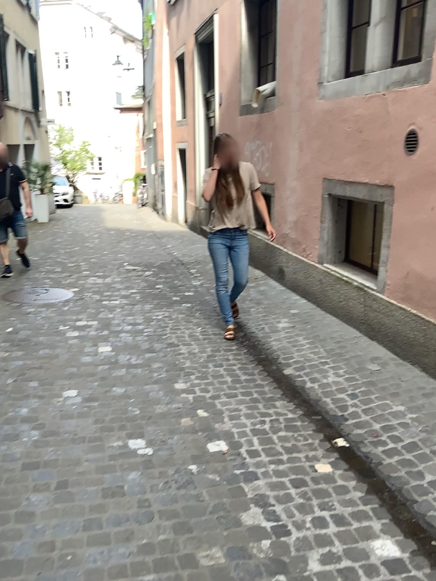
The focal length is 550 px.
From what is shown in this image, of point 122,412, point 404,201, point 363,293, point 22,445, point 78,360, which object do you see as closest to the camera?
point 22,445

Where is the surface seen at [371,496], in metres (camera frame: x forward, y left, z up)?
(2.48, -0.70, -0.94)

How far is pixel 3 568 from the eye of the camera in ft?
6.35

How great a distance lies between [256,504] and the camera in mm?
2405

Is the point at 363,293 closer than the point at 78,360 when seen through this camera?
No

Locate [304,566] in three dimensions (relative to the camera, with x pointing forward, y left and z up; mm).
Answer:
(2049, -326, -1036)

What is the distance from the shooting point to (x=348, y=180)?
4422mm

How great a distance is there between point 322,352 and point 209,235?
1.33 meters

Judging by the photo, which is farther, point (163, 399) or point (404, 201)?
point (404, 201)

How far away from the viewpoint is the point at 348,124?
4.35m

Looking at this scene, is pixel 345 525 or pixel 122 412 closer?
pixel 345 525

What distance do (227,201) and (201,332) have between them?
116 centimetres

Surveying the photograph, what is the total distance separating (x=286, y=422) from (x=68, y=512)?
138 centimetres

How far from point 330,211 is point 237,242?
3.49 feet

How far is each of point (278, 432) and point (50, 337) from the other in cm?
223

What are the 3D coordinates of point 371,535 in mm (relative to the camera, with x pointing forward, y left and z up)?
(2232, -627, -1001)

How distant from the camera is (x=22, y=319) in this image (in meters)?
4.83

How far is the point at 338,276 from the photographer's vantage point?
4.80 meters

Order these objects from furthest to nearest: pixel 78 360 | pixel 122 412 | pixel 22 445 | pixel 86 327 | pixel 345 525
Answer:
pixel 86 327, pixel 78 360, pixel 122 412, pixel 22 445, pixel 345 525

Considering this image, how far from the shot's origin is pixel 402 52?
3.85m

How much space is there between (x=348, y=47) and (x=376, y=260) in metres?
1.77

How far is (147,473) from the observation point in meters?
2.59

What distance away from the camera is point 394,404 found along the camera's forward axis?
3.28m
